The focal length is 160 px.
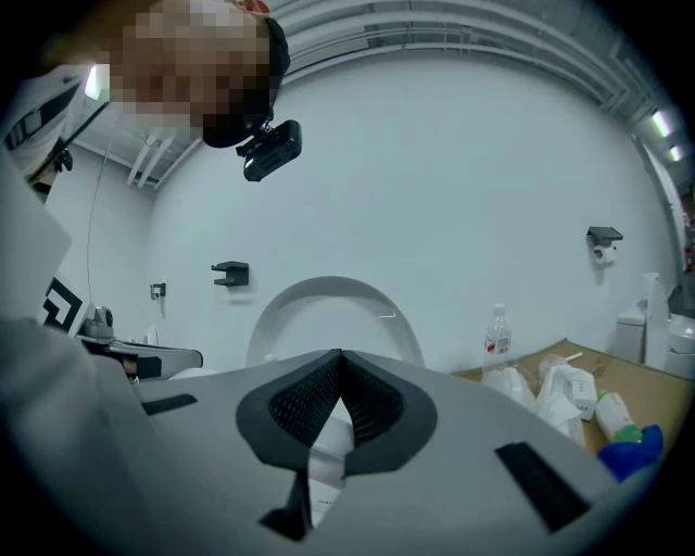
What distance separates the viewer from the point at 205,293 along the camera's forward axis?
765 millimetres

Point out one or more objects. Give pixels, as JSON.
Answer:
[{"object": "water bottle", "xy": [497, 337]}]

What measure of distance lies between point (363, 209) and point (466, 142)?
537 millimetres

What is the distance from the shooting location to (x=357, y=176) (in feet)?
1.907

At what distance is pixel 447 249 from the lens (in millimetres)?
467

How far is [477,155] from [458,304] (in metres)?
0.586

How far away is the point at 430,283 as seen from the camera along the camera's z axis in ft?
1.552

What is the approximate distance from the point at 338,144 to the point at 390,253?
554 millimetres

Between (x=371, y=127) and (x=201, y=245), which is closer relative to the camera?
(x=371, y=127)

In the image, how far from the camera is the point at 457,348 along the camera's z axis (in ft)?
1.387

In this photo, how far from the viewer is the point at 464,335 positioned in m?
0.423

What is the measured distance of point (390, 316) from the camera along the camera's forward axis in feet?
0.930

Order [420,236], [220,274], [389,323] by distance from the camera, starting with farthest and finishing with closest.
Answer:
1. [220,274]
2. [420,236]
3. [389,323]

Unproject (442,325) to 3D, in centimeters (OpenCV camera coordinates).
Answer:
(29.8, 15.9, 44.7)

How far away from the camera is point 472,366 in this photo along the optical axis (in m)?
0.400

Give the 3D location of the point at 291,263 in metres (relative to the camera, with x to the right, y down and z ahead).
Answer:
(-0.209, -0.040, 0.618)

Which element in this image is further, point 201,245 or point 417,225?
point 201,245

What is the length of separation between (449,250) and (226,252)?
987mm
